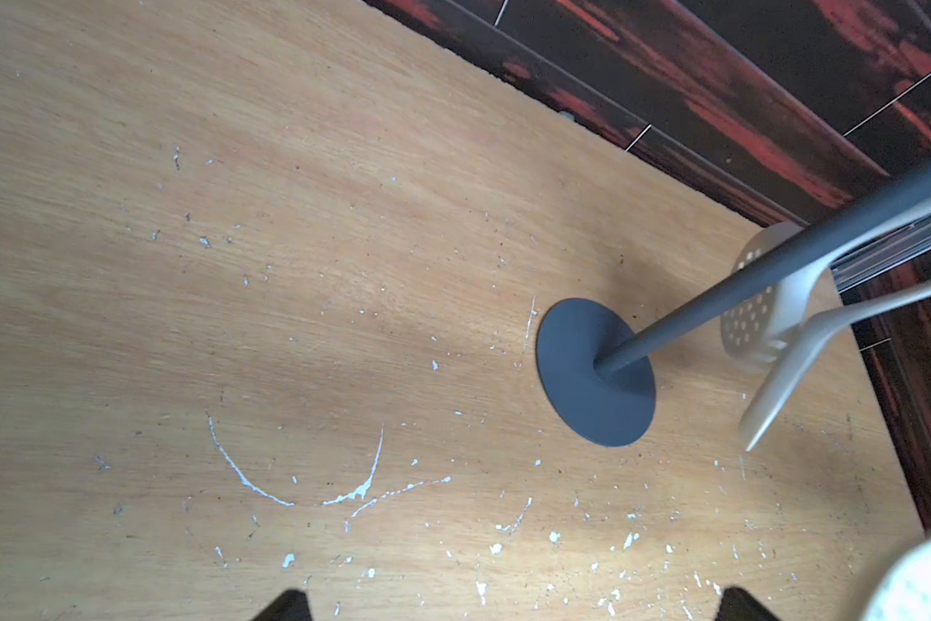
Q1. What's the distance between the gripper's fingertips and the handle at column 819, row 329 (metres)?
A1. I'd put it at 0.264 metres.

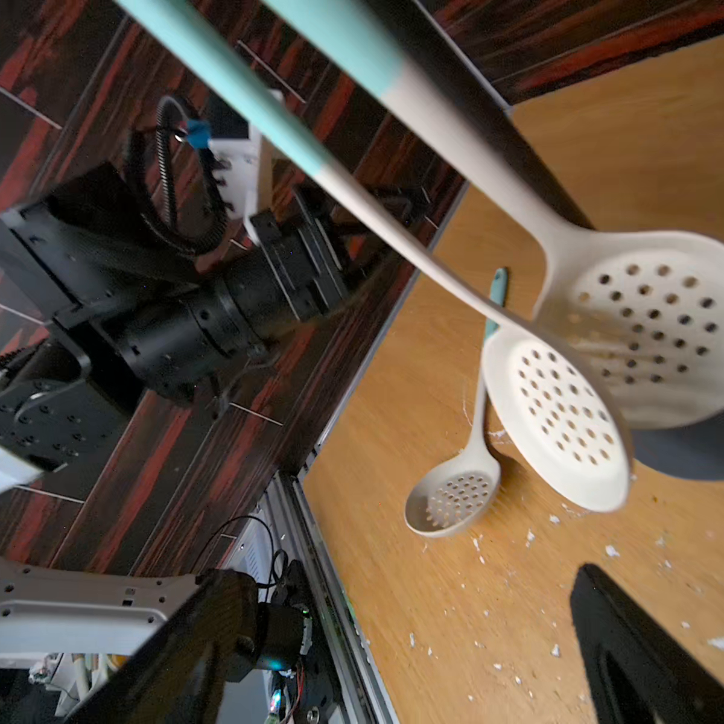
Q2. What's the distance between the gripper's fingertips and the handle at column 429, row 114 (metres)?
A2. I'd put it at 0.136 metres.

